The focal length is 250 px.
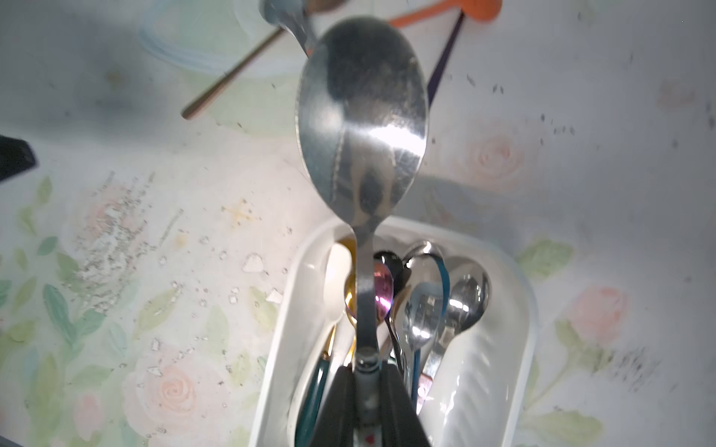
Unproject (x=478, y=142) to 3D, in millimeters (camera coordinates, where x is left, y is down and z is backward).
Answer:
(-109, -71, -227)

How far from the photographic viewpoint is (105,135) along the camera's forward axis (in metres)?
0.264

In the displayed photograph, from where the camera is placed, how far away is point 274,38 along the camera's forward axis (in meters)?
0.249

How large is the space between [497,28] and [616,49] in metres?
0.102

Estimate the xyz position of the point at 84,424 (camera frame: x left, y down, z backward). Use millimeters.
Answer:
(281, 189, -256)

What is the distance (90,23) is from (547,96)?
1.536 ft

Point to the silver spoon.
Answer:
[362, 124]

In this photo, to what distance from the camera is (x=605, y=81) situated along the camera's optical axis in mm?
218

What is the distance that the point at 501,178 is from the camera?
22.4 cm

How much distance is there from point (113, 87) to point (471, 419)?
469mm

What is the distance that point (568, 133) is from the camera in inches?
8.67

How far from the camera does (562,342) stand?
218 millimetres

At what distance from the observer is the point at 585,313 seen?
0.216 meters

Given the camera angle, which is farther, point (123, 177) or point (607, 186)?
point (123, 177)

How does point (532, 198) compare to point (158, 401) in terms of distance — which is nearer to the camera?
point (532, 198)

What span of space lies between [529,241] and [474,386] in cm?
13.0

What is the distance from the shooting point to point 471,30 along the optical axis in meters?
0.230
